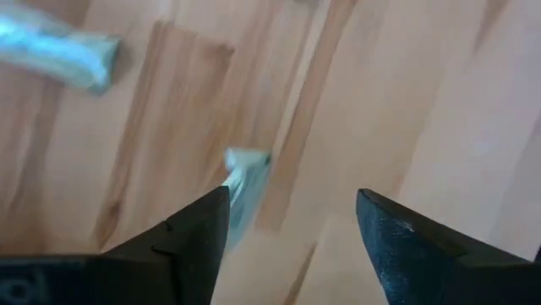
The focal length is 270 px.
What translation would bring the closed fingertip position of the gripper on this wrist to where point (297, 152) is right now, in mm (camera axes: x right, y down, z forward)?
(5, -20, 58)

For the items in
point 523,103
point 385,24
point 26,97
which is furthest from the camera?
point 523,103

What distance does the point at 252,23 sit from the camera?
0.153 meters

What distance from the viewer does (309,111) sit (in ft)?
0.543

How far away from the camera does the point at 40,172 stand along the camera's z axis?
0.142 meters

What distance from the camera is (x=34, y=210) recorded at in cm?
14.4

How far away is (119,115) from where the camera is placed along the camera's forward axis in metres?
0.146

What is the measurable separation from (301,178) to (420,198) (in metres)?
0.088

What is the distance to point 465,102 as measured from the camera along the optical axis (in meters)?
0.185

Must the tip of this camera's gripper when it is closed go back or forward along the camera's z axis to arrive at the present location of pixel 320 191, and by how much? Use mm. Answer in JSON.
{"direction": "forward", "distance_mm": 64}

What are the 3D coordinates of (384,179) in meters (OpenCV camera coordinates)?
(0.074, 0.016, 0.181)

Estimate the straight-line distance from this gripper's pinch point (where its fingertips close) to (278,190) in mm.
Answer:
59

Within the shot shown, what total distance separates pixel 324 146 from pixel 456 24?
0.119 meters

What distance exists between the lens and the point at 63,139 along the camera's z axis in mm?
142

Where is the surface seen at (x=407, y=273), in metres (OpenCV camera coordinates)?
(0.038, 0.033, 0.076)

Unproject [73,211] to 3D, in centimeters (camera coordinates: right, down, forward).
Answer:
(-10.9, 3.1, 14.8)

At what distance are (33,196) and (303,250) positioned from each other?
0.511 ft

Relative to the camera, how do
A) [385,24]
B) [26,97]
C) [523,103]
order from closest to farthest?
[26,97] < [385,24] < [523,103]

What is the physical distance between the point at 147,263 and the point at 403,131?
0.173 meters

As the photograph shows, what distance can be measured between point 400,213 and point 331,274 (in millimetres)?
116

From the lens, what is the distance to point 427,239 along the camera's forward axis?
68mm

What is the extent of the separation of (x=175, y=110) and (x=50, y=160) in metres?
0.069

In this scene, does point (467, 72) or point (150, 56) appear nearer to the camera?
point (150, 56)

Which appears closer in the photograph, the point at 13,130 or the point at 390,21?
the point at 13,130

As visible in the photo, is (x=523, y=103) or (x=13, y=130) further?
(x=523, y=103)

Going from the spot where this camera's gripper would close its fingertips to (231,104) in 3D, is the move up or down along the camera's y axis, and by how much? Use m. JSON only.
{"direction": "up", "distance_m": 0.048}

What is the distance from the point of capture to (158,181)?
0.154 meters
